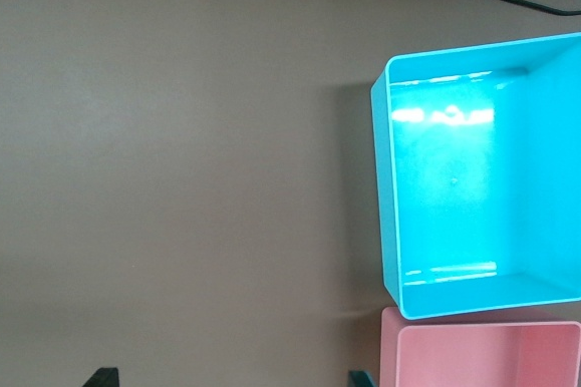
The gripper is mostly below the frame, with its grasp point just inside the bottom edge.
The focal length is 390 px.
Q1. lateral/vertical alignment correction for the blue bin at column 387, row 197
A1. Right 6.9 inches and up 2.9 inches

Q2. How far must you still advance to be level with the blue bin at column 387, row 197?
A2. About 13.6 inches

